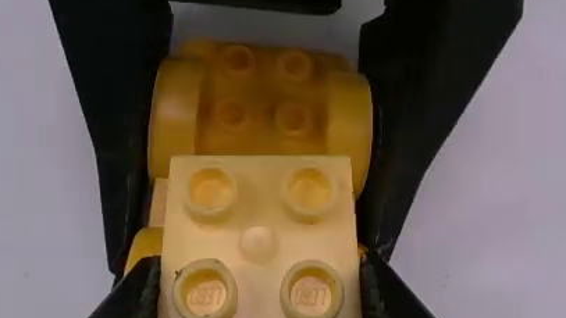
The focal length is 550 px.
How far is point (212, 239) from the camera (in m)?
0.090
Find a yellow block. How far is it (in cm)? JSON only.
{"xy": [259, 303], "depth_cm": 8.4}
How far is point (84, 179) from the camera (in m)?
0.159
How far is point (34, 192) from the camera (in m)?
0.156
